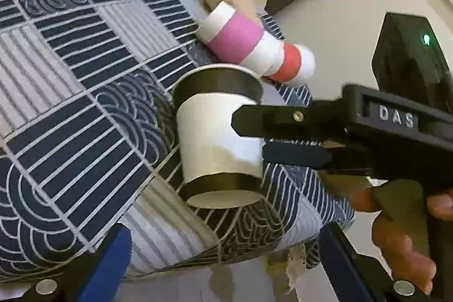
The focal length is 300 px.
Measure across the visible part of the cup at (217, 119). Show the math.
Actual size ≈ 10.6 cm
Opposite edges: (217, 64), (219, 208)
Size in the image = sqrt((219 - 217)^2 + (208 - 64)^2) = 144 px
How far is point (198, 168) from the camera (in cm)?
20.1
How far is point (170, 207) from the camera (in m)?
0.20
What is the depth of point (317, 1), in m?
0.96
